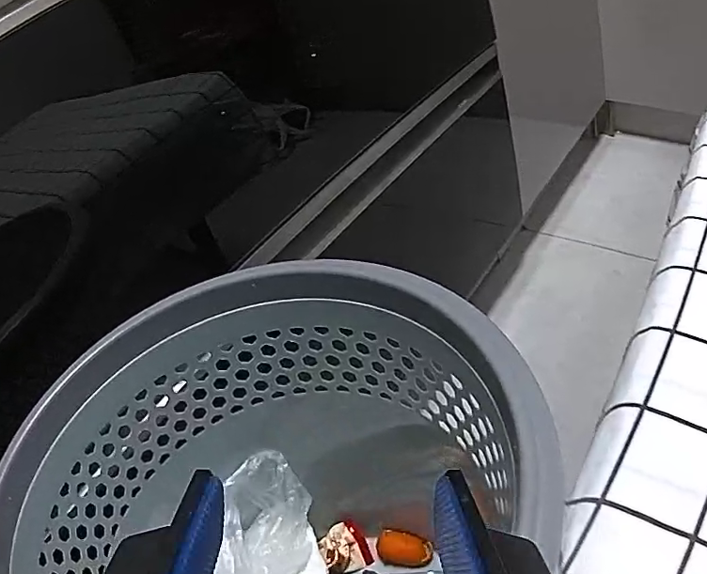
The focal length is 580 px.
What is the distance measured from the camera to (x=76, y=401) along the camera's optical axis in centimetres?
28.7

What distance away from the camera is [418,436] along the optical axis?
32.6cm

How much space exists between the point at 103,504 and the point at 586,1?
1.121m

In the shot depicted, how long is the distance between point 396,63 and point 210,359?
1.213 ft

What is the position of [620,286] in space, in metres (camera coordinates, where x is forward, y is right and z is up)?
(0.853, 0.426, 0.010)

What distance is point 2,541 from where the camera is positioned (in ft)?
0.727

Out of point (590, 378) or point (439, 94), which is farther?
point (590, 378)

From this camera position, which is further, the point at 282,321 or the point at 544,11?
the point at 544,11

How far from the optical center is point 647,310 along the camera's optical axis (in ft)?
0.843

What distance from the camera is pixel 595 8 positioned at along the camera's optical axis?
3.276ft

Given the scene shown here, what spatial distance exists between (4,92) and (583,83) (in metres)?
1.016

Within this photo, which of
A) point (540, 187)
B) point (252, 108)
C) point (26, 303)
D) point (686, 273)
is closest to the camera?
point (686, 273)

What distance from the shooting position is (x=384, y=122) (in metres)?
0.557

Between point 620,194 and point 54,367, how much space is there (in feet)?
3.317

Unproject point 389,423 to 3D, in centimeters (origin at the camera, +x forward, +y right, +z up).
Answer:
(33.5, 2.2, -8.0)

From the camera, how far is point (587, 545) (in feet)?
0.573

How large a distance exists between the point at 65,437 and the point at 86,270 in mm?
116

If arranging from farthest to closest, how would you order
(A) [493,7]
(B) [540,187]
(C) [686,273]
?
1. (B) [540,187]
2. (A) [493,7]
3. (C) [686,273]

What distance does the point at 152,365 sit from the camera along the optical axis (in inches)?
12.37

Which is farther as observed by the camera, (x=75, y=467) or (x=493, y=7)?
(x=493, y=7)

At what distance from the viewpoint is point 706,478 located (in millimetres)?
178

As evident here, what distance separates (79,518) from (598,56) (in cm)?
119.1

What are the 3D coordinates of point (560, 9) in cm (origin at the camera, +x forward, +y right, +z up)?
(85.9, 35.1, 47.8)
